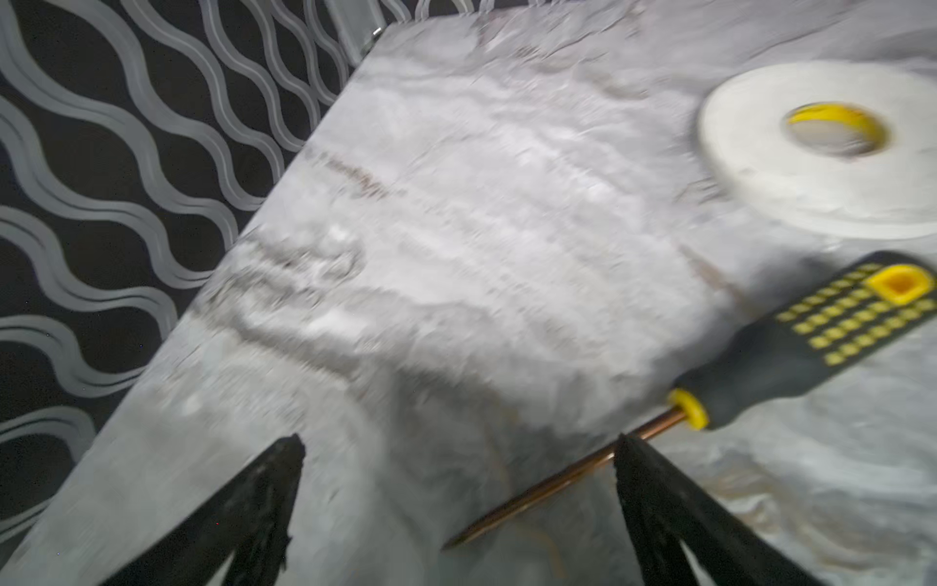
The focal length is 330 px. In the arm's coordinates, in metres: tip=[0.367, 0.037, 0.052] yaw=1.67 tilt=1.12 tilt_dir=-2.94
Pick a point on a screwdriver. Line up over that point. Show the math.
Screwdriver: pixel (790, 345)
Going straight down, the gripper lands at: (479, 482)
Error right in the picture ≈ 0.110 m
Error up in the picture ≈ 0.030 m
Picture right, in the arm's axes = (cos(yaw), sin(yaw)) = (cos(1.67), sin(1.67)) = (-0.099, 0.995)
Picture up, in the arm's axes = (-sin(yaw), cos(yaw)) = (-0.995, -0.099)
Move = error right · picture right + error up · picture up = 0.110 · (-0.099, 0.995) + 0.030 · (-0.995, -0.099) = (-0.041, 0.106) m
New position = tip + move = (0.367, 0.037) + (-0.041, 0.106) = (0.326, 0.143) m
Distance to move = √((-0.041)² + 0.106²) = 0.114 m
Already lined up (within 0.02 m)? 0.114 ≥ 0.02, so no
